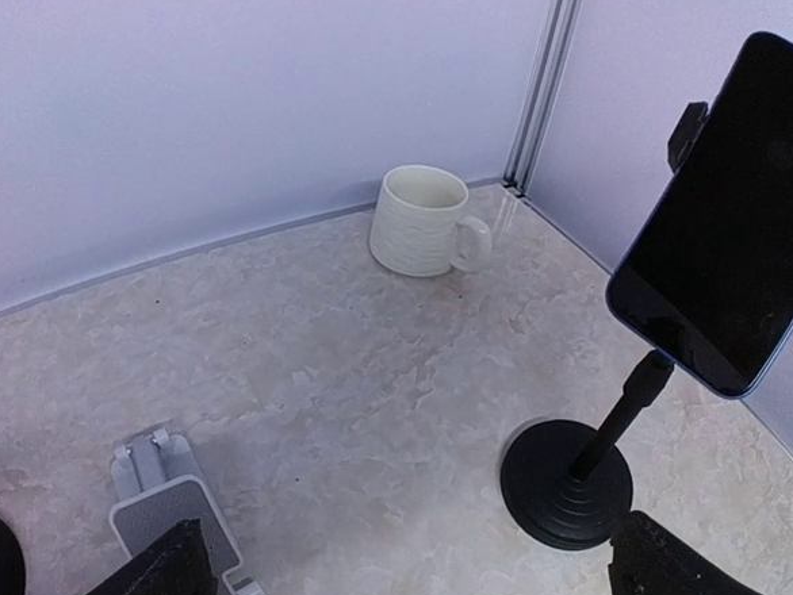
Do we move right or left to line up with the small grey stand seen at (161, 487)?
Answer:
Left
Is the cream mug right of the gripper or left of it?
Answer:
Right
Vertical offset of the phone w.r.t. gripper axis, tool frame. (in centimetres)
Answer:
Up by 3.5 centimeters
